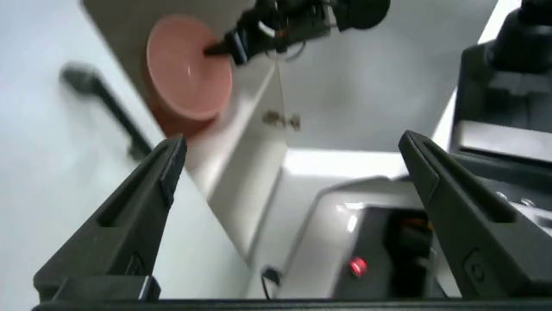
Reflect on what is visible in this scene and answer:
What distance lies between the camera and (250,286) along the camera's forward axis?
702 mm

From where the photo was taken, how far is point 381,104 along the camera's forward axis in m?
0.650

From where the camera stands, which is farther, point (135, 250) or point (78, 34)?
point (78, 34)

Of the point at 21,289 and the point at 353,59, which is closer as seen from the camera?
the point at 21,289

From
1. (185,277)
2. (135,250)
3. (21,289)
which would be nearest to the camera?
(135,250)

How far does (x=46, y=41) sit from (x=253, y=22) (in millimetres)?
266

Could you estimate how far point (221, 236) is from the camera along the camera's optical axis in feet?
1.515

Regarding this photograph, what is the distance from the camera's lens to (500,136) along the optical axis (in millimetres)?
348

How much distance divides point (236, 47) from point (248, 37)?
0.024 metres

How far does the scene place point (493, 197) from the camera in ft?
0.278

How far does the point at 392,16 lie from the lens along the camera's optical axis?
50.1cm

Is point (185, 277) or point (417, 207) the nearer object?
point (185, 277)

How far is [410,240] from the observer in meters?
0.557

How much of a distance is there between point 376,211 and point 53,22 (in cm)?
55.9

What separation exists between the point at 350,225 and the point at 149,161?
50.7cm

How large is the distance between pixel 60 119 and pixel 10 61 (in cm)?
4.3

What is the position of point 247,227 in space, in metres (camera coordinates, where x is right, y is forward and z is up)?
(-0.067, 0.682, -0.165)

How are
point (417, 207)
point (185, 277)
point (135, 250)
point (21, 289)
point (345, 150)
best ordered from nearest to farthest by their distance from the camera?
point (135, 250) < point (21, 289) < point (185, 277) < point (417, 207) < point (345, 150)

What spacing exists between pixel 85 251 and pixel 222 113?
18.40 inches

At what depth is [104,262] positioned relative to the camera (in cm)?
6.8

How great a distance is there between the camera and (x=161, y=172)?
100 millimetres

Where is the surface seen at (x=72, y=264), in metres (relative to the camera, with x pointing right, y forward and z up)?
(-0.049, 0.067, -0.025)

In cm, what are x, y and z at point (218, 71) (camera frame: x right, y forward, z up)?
(-9.0, 44.2, 14.0)
